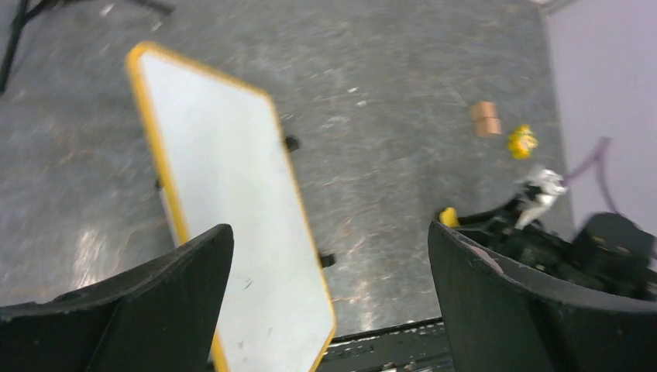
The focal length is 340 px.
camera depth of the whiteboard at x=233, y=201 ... 11 in
